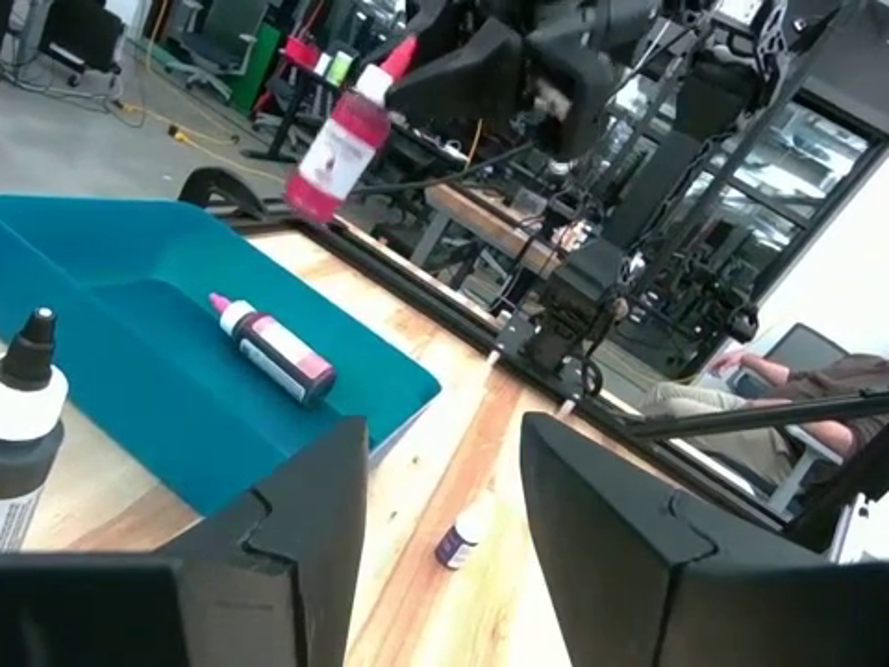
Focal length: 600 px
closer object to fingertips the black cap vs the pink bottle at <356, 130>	the black cap
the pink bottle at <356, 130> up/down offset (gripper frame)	up: 5.1 cm
